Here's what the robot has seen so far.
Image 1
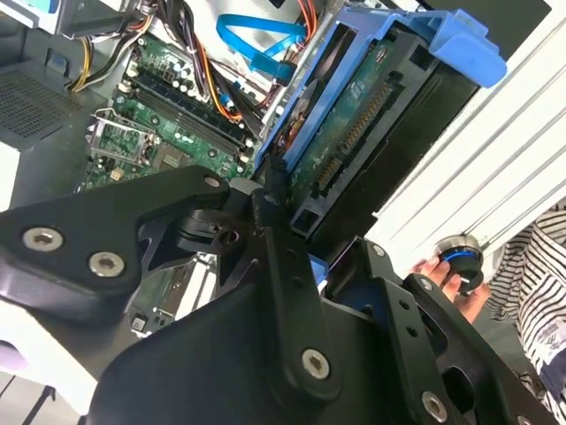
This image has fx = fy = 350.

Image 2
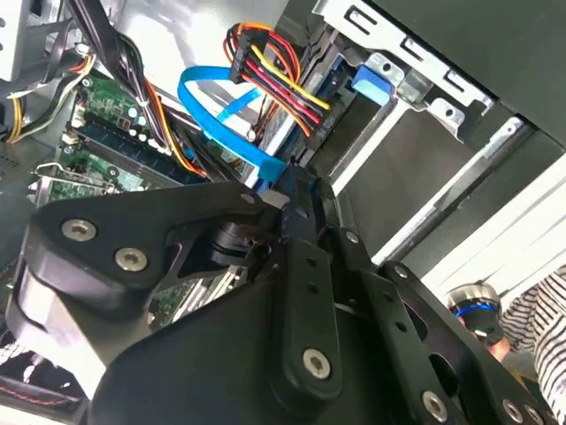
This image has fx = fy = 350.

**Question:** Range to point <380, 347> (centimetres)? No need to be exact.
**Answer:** 8 centimeters

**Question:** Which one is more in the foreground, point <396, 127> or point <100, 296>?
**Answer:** Point <100, 296>

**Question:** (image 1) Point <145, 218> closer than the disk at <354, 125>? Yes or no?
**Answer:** Yes

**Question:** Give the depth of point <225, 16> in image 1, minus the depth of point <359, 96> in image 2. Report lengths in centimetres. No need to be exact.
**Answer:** 7 centimeters

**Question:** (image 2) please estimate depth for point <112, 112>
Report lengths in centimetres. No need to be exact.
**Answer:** 31 centimeters

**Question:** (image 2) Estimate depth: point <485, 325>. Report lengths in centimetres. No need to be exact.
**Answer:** 40 centimeters

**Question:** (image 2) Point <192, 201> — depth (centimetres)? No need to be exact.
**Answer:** 10 centimeters

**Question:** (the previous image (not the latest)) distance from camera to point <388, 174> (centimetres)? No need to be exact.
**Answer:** 11 centimeters

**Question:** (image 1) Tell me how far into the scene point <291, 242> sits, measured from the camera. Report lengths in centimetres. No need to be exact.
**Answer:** 9 centimeters

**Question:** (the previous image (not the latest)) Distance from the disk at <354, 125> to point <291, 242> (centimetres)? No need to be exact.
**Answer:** 4 centimeters

